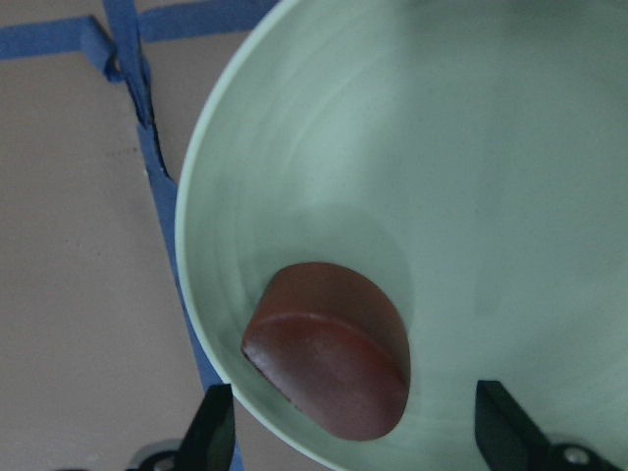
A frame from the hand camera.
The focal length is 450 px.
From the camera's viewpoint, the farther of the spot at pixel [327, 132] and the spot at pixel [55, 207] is the spot at pixel [55, 207].
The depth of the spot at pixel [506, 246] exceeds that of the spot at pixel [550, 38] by 2.8 centimeters.
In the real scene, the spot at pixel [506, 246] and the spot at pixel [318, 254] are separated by 6.5 centimeters, point to point.
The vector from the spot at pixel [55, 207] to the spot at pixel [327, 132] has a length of 10.6 centimeters.
